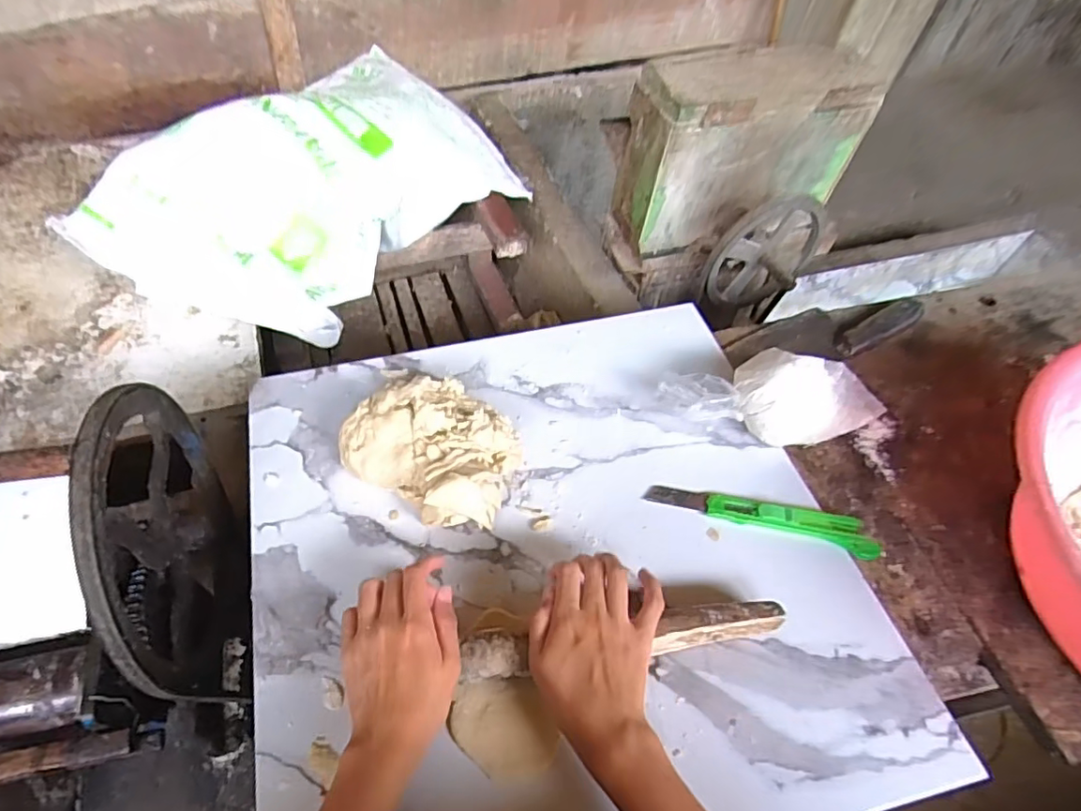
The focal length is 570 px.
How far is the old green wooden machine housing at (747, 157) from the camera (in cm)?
92.8
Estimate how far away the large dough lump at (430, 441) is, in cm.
51.4
